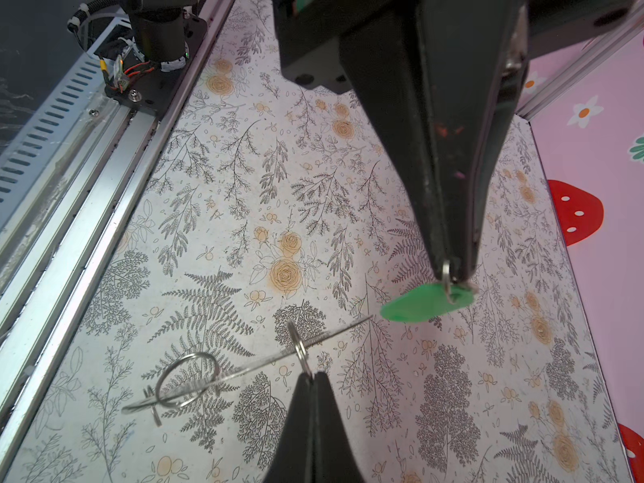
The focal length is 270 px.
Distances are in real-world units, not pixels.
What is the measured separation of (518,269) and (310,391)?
1.685 feet

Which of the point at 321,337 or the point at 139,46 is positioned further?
the point at 139,46

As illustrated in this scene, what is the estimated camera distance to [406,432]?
0.312 m

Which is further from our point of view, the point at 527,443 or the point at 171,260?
the point at 527,443

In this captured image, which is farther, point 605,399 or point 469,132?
point 605,399

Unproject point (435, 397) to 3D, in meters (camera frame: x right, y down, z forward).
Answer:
(0.137, 0.177, 0.338)

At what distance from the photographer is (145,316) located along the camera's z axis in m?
0.266

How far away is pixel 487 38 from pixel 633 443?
0.650 m

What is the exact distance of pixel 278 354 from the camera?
292 millimetres

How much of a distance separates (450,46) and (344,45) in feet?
0.100

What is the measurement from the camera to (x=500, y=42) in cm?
6.2

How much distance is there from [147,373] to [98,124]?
0.280 m

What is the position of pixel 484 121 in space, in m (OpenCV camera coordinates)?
(0.042, -0.029, 0.070)

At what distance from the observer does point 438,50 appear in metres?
0.068

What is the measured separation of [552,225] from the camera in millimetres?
550

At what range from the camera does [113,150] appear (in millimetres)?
319

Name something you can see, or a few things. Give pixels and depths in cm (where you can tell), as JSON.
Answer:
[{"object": "metal rail", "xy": [57, 175], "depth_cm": 28.2}, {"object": "green tag", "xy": [421, 305]}, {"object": "keyring", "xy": [216, 370]}]

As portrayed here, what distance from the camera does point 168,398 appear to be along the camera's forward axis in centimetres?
24.9
